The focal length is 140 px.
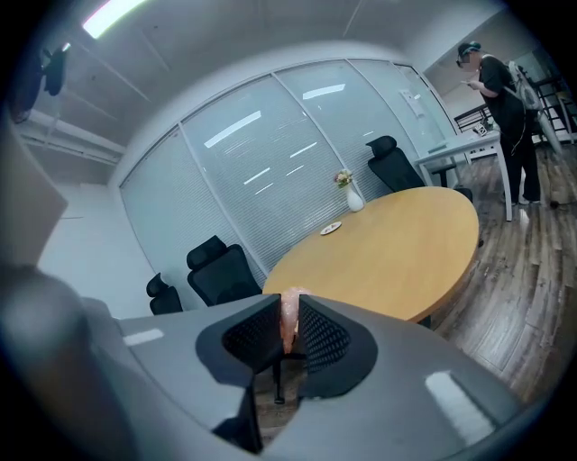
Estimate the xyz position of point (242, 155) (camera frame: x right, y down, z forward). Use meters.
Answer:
(-0.411, -0.635, 1.057)

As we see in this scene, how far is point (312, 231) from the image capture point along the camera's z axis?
1161 millimetres

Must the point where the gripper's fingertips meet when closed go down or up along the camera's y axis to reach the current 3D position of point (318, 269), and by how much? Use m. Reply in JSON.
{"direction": "down", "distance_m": 0.110}

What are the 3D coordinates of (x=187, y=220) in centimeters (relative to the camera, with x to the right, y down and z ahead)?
(-91.4, -7.8, 105.7)

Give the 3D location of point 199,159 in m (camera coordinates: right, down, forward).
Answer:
(-0.818, -0.628, 1.029)

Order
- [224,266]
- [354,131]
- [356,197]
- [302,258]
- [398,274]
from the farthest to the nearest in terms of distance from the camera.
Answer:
[354,131], [224,266], [356,197], [302,258], [398,274]

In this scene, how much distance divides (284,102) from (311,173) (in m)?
0.779

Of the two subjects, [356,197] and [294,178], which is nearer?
[356,197]

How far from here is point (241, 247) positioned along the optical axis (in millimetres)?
1057

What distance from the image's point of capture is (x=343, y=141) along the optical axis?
3.579 ft

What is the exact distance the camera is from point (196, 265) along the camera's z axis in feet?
3.104

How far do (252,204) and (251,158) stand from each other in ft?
1.338

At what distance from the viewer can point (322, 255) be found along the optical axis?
617 mm

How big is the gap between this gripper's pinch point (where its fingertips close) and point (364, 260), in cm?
38.7

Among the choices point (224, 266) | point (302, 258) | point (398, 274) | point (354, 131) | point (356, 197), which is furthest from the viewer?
point (354, 131)

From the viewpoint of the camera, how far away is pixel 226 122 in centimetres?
100.9

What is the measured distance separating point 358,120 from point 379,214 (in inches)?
45.21

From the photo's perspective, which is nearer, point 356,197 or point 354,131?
point 356,197

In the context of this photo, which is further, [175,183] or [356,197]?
[175,183]

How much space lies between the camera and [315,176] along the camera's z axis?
1118mm

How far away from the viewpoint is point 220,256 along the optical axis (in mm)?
1006

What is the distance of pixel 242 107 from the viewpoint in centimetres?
100.2

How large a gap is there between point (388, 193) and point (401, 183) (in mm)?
237

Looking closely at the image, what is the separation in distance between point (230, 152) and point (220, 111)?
1.647 feet

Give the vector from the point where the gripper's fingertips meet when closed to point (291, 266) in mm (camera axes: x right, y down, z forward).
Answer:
(17, 146, 587)

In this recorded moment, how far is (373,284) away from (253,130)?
1370mm

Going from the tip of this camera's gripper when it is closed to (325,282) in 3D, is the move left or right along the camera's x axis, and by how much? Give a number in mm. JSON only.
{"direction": "right", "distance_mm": 126}
